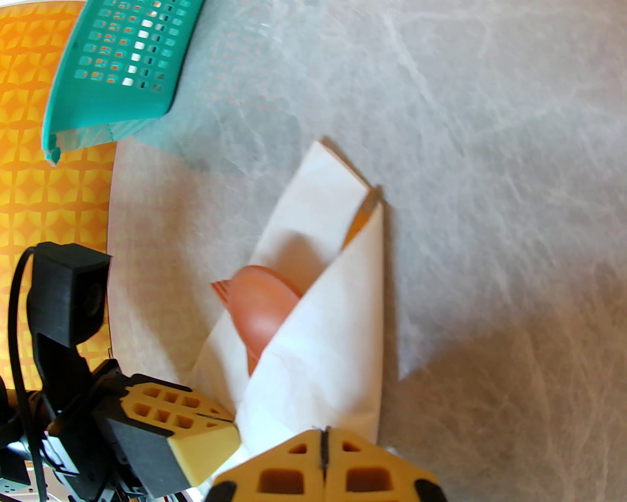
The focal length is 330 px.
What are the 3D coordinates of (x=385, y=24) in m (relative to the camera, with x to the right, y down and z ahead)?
(0.022, -0.082, 0.083)

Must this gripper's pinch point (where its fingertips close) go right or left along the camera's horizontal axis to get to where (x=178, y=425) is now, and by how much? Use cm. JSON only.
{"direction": "left", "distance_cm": 7.1}

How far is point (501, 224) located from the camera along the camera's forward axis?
0.220 ft

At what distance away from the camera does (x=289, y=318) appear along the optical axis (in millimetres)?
98

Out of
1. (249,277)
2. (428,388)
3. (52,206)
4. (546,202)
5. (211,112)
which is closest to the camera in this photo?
(546,202)

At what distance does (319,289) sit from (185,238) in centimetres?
13.2

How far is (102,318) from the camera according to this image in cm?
14.3

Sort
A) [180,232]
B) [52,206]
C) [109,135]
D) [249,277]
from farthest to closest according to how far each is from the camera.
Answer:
[52,206]
[109,135]
[180,232]
[249,277]

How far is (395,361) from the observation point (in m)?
0.090

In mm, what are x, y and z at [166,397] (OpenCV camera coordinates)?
(-83, 69, 156)

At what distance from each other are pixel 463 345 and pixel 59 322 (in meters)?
0.161

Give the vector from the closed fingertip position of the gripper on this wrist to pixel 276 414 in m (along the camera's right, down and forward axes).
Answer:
(-0.018, 0.005, 0.027)

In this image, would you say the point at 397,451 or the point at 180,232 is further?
the point at 180,232

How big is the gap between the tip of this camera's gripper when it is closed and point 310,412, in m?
0.012

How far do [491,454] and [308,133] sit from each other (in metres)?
0.118

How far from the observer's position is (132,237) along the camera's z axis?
0.313 m

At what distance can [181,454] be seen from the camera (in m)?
0.124

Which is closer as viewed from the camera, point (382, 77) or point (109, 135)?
point (382, 77)

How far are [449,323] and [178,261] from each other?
17.8 cm

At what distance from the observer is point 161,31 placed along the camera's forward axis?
0.575 ft

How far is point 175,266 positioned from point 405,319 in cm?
17.1

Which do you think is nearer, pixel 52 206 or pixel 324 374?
pixel 324 374

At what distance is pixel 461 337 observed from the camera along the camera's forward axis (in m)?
0.076

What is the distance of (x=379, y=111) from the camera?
0.089 metres

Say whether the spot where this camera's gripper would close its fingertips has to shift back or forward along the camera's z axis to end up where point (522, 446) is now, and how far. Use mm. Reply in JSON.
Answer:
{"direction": "back", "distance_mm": 28}

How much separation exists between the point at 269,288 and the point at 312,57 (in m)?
0.089

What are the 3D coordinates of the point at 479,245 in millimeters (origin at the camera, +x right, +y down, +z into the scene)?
(38, -6, 72)
